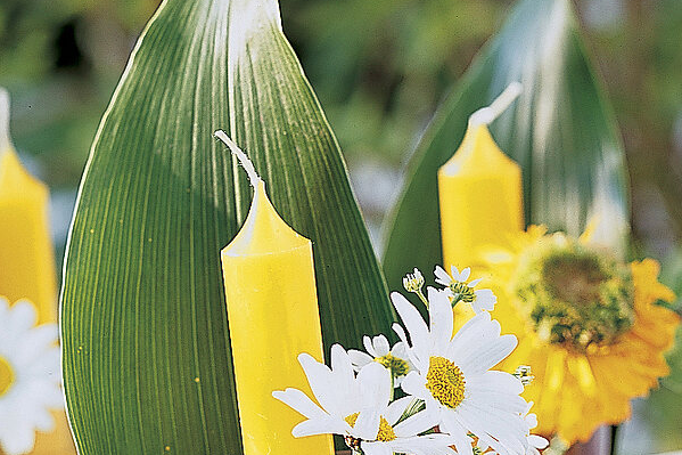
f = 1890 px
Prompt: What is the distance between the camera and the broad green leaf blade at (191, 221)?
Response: 43.4cm, roughly.

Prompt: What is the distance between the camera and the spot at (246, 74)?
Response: 43.4cm, roughly.

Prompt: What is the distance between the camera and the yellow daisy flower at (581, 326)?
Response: 47.0cm, roughly.

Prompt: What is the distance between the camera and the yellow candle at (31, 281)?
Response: 55.4cm, roughly.

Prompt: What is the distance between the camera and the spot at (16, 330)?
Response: 53.2cm, roughly.

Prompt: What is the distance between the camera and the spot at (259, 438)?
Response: 41.5cm, roughly.

